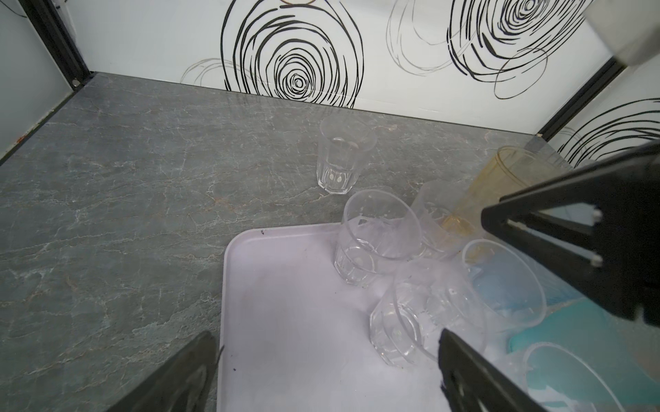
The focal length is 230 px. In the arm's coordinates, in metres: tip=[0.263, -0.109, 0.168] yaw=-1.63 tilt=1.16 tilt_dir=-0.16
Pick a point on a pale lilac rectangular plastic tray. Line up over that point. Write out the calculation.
Pale lilac rectangular plastic tray: pixel (301, 359)
Where the gripper would land: (288, 382)
Offset right in the image ≈ 0.011 m
Offset up in the image ≈ 0.018 m
Image right, in the arm's axes = (cos(yaw), sin(yaw)) = (cos(-1.63), sin(-1.63)) = (-0.059, -0.998)
Image up, in the arm's axes = (-sin(yaw), cos(yaw)) = (0.998, -0.059)
Move = offset right × image right + offset up × image up = 0.011 × (-0.059, -0.998) + 0.018 × (0.998, -0.059) = (0.017, -0.012) m
Target = tip + move = (0.263, -0.109) + (0.017, -0.012) = (0.280, -0.121) m
Distance to move = √(0.017² + (-0.012)²) = 0.021 m
Lined up to begin with (within 0.02 m)? 0.021 ≥ 0.02, so no
